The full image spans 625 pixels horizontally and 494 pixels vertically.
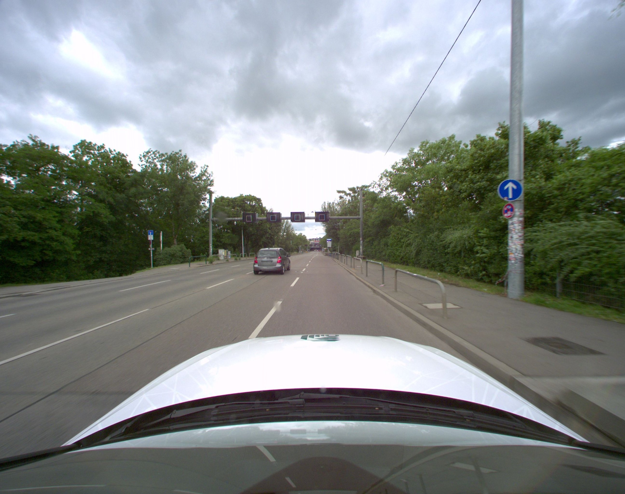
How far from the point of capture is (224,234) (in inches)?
1690

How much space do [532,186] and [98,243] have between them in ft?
123

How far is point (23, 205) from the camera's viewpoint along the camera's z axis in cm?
1901

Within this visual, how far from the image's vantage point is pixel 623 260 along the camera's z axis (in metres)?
4.98

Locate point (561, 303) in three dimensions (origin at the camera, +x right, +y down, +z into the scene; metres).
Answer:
(5.71, 1.33, 5.46)

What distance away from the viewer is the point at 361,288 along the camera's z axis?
911 centimetres

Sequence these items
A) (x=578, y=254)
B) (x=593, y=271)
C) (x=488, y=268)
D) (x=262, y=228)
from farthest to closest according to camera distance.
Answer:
1. (x=262, y=228)
2. (x=488, y=268)
3. (x=578, y=254)
4. (x=593, y=271)

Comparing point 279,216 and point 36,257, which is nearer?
point 36,257

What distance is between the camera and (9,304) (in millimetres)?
7011

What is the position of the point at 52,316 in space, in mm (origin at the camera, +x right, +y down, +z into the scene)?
(-6245, 1640, 5519)

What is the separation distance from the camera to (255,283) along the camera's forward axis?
10.5m

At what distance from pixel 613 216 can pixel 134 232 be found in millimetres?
45760

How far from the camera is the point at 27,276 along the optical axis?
20316mm

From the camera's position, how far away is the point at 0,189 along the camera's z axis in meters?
13.9

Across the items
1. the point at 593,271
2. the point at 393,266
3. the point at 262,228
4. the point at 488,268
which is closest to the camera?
the point at 593,271

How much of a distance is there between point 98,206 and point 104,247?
719cm

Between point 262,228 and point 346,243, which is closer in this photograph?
point 262,228

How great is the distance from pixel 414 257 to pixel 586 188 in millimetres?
10437

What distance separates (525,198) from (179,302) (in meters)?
11.1

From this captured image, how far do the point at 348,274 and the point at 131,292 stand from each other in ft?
33.2

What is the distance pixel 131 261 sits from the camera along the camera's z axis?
114 feet

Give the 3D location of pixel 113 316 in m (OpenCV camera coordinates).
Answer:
(-4.68, 1.62, 5.39)

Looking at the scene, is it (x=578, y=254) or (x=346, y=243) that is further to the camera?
(x=346, y=243)
